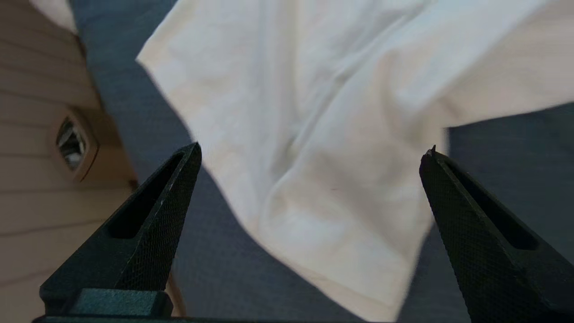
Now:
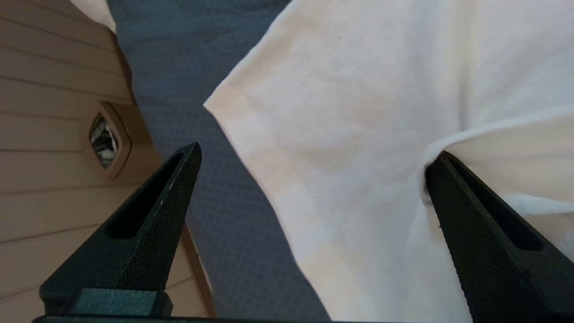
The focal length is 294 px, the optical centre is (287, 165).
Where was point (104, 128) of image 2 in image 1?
[72, 132]
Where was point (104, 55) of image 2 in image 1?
[73, 68]
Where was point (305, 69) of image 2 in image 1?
[206, 22]
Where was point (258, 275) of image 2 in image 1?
hidden
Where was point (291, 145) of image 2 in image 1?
[199, 76]
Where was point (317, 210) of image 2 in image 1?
[217, 120]
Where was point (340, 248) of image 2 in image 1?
[231, 142]
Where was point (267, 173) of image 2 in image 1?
[184, 101]
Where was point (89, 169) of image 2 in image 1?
[57, 173]
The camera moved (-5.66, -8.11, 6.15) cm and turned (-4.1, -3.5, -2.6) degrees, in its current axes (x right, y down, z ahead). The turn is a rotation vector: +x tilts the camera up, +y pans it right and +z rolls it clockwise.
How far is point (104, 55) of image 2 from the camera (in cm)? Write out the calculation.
In image 1: (73, 68)
Lens distortion: small
Corrected for the turn = (73, 68) rotated by (4.1, 3.5, 2.6) degrees = (99, 39)
Disparity in y = 39 − 55 = -16 px
Pixels from centre = 39 − 165 = -126 px
Depth = (focal length × move down − pixels from centre × move ahead) / disparity = (294 × (-8.11) − (-126) × 6.15) / (-16) = (-2384.34 − (-774.9)) / (-16) = -1609.44 / (-16) = 100.6 cm
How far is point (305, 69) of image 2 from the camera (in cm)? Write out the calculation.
In image 1: (206, 22)
Lens distortion: small
Corrected for the turn = (206, 22) rotated by (4.1, 3.5, 2.6) degrees = (229, -6)
Disparity in x = 229 − 305 = -76 px
Pixels from centre = 229 − 287 = -58 px
Depth = (focal length × move right − pixels from centre × move ahead) / disparity = (294 × (-5.66) − (-58) × 6.15) / (-76) = (-1664.04 − (-356.7)) / (-76) = -1307.34 / (-76) = 17.2 cm
